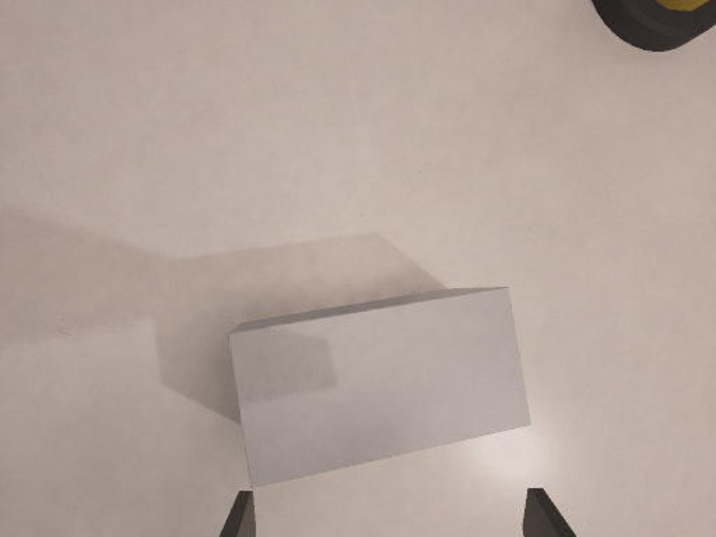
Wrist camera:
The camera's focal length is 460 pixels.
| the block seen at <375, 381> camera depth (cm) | 17.9 |
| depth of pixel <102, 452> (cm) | 22.4 |
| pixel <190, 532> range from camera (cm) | 22.9 |
